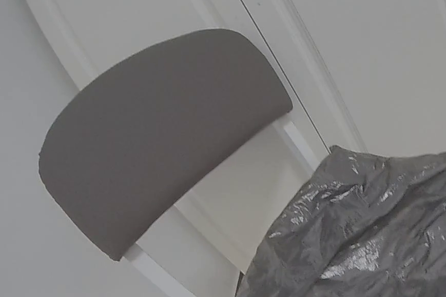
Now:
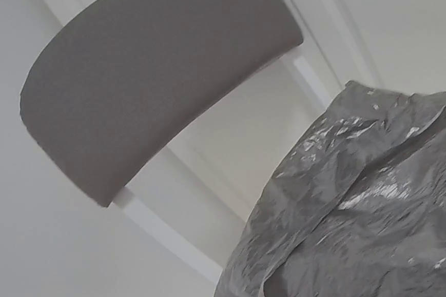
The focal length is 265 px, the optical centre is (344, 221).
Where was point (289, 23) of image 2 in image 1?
[280, 93]
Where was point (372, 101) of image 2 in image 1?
[353, 166]
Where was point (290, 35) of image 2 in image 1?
[281, 104]
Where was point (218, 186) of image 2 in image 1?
[212, 233]
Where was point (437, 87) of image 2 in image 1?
[412, 144]
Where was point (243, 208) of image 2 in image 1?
[236, 257]
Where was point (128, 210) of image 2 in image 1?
[136, 262]
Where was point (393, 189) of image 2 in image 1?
[363, 262]
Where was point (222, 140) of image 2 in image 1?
[217, 192]
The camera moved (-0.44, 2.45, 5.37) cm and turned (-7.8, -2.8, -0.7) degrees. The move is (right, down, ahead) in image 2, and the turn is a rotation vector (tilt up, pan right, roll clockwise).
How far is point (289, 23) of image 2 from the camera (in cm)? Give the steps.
Match in image 1: (280, 93)
Lens distortion: too large to triangulate
Depth by eye: about 35.0 cm
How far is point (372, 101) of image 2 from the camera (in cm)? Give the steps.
Match in image 1: (353, 166)
Lens distortion: too large to triangulate
Depth by eye: about 35.1 cm
